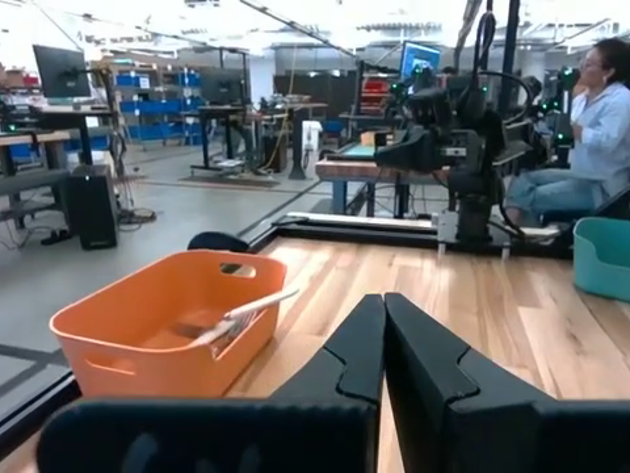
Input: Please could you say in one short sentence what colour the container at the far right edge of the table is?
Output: The container at the far right edge is teal.
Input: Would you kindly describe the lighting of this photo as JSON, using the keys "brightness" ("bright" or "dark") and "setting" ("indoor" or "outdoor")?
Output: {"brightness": "bright", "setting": "indoor"}
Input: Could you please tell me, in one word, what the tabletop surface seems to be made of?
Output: Wood
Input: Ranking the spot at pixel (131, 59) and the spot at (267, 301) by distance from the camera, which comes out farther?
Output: The spot at pixel (131, 59).
